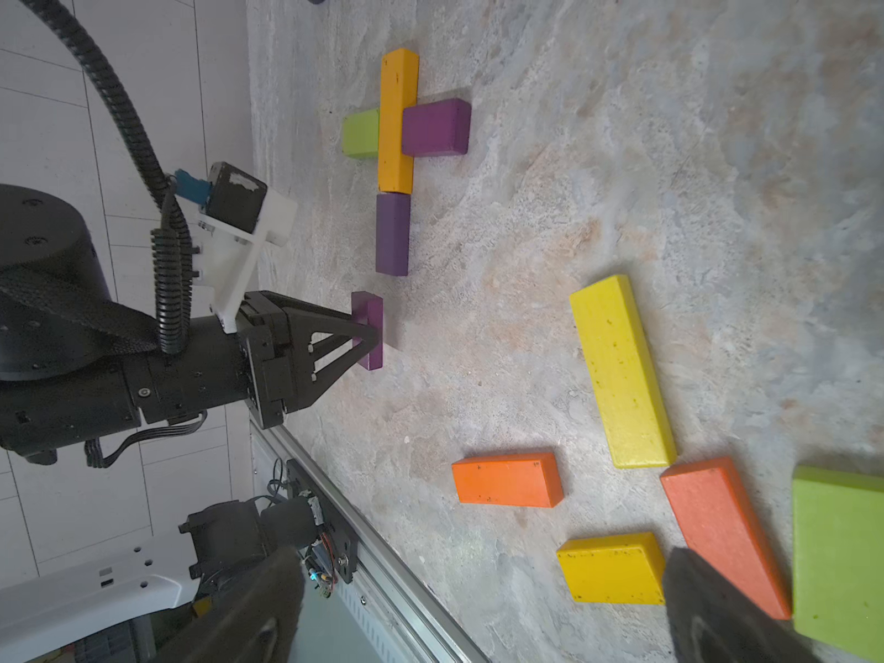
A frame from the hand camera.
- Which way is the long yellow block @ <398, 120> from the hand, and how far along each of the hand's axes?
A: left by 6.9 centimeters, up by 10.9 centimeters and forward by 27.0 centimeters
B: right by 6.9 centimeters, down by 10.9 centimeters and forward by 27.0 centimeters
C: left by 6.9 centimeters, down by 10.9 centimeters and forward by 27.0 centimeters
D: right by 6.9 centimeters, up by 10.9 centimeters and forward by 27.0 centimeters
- A
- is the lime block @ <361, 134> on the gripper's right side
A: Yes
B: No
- B
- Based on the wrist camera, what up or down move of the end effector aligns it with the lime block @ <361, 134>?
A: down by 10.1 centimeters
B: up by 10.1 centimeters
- B
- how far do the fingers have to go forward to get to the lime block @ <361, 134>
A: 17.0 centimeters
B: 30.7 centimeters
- B
